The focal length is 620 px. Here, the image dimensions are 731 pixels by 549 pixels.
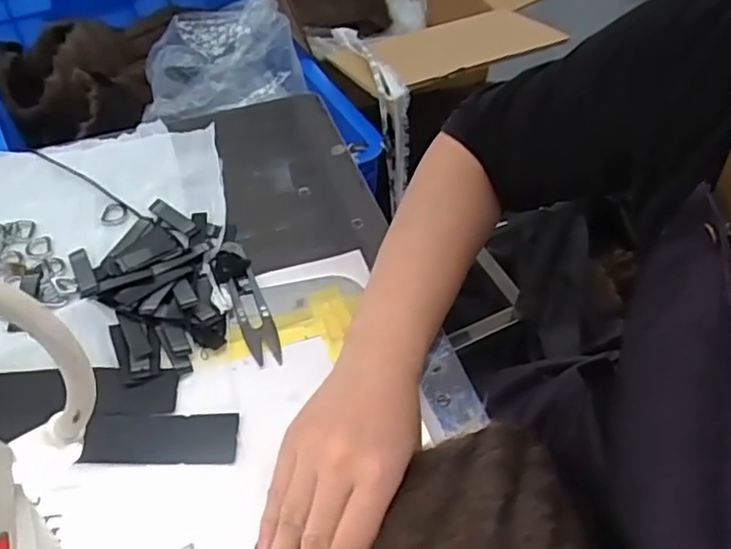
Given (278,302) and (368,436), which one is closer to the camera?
(368,436)

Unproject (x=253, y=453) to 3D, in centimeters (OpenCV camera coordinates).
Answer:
(-6.8, 10.8, 37.6)

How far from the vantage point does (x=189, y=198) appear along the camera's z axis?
49.5 centimetres

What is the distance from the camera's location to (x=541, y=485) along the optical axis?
1.156ft

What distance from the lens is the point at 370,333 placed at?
391 mm

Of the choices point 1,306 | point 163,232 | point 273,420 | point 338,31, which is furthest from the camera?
point 338,31

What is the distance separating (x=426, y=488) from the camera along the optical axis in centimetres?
32.4

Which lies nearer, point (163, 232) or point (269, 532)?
point (269, 532)

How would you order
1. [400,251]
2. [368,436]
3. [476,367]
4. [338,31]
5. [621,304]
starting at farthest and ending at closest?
[621,304] → [476,367] → [338,31] → [400,251] → [368,436]

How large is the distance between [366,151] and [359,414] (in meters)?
0.367

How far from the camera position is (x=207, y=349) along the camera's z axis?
0.411 meters

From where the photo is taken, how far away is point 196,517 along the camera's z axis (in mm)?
353

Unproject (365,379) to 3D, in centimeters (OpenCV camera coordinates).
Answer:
(0.0, 6.2, 36.8)

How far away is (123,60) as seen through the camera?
86.4cm

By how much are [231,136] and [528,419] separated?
1.171 ft

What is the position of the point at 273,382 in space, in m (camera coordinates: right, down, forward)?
(-0.060, 0.070, 0.405)

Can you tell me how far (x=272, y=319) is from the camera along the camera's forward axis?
1.414ft

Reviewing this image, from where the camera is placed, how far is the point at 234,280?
1.467 ft

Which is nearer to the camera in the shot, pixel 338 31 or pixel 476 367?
pixel 338 31

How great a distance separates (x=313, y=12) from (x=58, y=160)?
0.477 m

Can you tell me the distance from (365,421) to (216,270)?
17.0cm

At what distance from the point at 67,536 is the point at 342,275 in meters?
0.236

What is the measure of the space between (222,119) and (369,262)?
19.6cm
